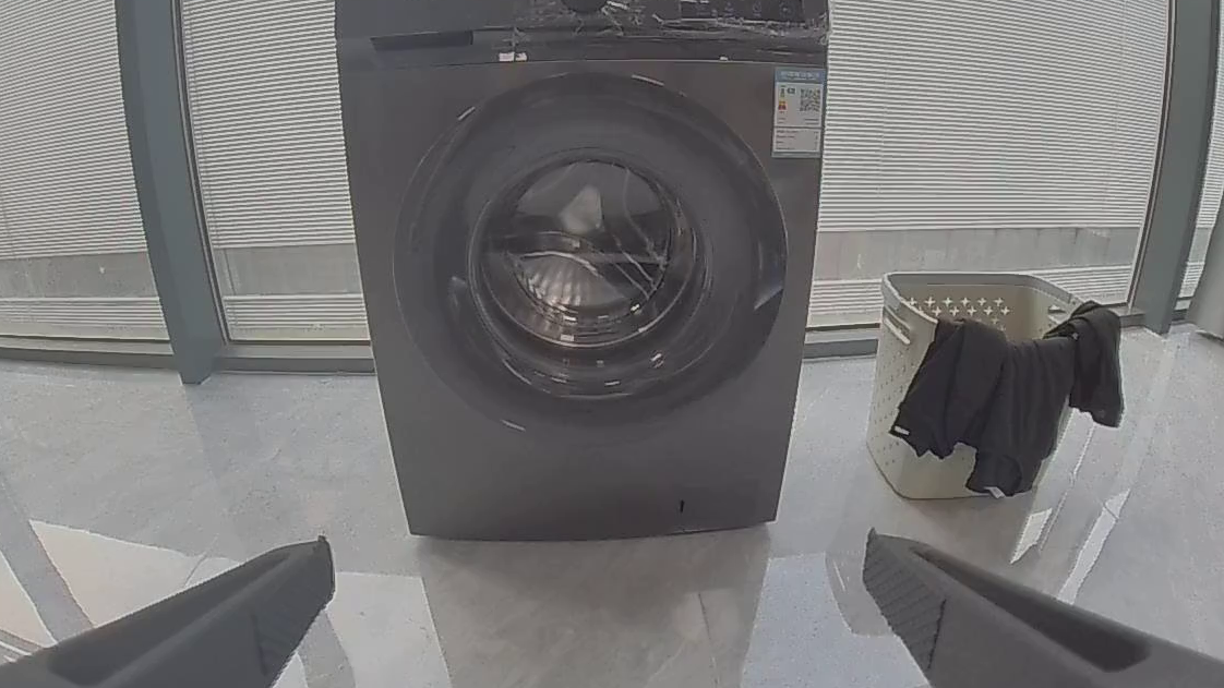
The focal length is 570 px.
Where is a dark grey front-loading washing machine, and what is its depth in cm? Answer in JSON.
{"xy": [583, 143], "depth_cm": 64.9}
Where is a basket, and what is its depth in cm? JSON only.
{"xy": [1019, 306], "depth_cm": 96.1}
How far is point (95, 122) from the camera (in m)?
1.22
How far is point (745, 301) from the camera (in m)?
0.72
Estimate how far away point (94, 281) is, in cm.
134.9
